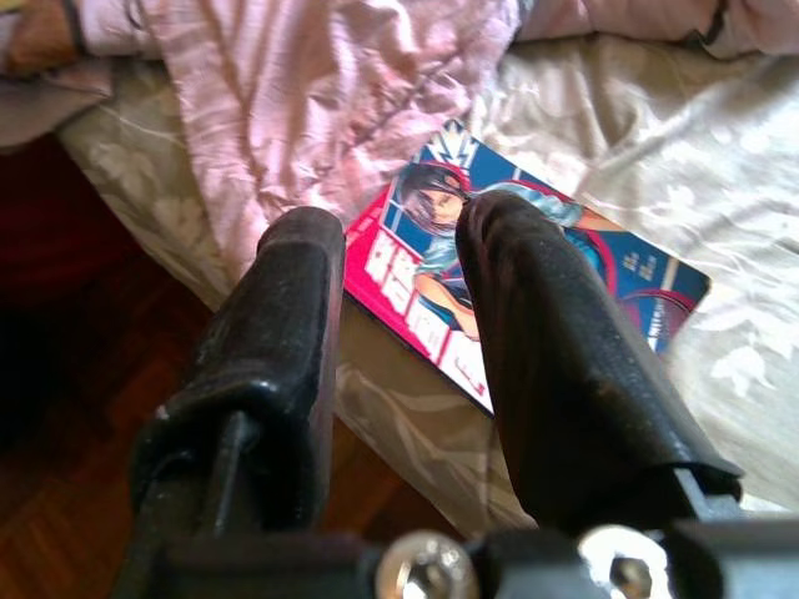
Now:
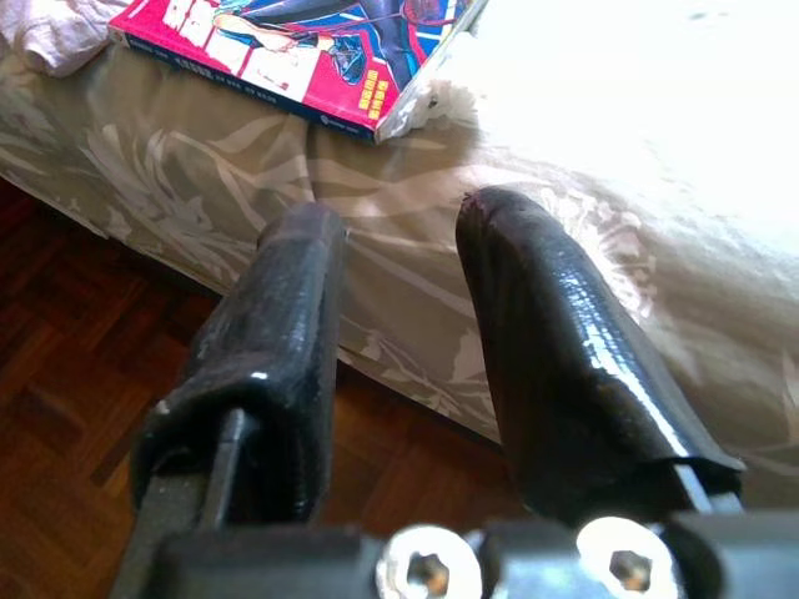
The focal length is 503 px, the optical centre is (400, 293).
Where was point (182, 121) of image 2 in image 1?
[369, 366]
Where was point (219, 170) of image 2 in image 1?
[397, 423]
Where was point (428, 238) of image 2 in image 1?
hidden
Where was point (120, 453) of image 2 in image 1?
hidden
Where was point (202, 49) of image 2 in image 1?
[403, 318]
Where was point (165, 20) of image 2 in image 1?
[367, 269]
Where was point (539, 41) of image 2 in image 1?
[737, 378]
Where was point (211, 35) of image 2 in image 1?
[412, 301]
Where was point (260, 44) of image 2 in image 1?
[459, 326]
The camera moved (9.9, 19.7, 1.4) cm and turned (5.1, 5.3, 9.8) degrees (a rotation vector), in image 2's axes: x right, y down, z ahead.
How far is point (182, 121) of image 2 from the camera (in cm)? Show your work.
Same point in image 1: (369, 366)
Lens distortion: small
Without the rotation = (369, 366) rotated by (-5.1, -5.3, -9.8) degrees = (338, 422)
Parallax in y = 422 - 121 = 301 px
Pixels from centre = 422 - 293 = 129 px
Depth = (focal length * move down - pixels from centre * move ahead) / parallax = (503 * 19.7 - 129 * 1.4) / 301 = (9909.1 - 180.6) / 301 = 9728.5 / 301 = 32.3 cm
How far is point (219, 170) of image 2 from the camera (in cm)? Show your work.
Same point in image 1: (397, 423)
Lens distortion: small
Without the rotation = (397, 423) rotated by (-5.1, -5.3, -9.8) degrees = (377, 475)
Parallax in y = 475 - 170 = 305 px
Pixels from centre = 475 - 293 = 182 px
Depth = (focal length * move down - pixels from centre * move ahead) / parallax = (503 * 19.7 - 182 * 1.4) / 305 = (9909.1 - 254.8) / 305 = 9654.3 / 305 = 31.7 cm
